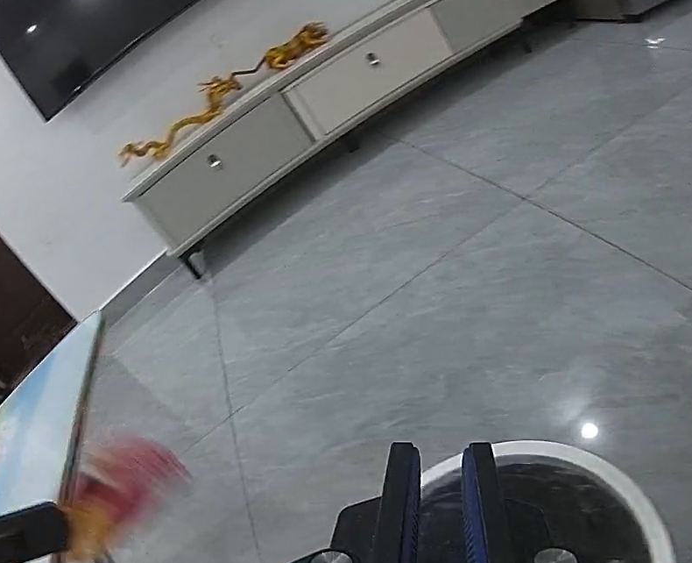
- point (635, 181) distance from viewpoint: 0.978 m
- closer to viewer point (117, 194) vs point (367, 412): point (367, 412)
- nearer to lens (point (662, 421) / point (154, 345)): point (662, 421)
- viewer distance to point (603, 114): 1.249 m
- range to point (249, 385): 1.196 m
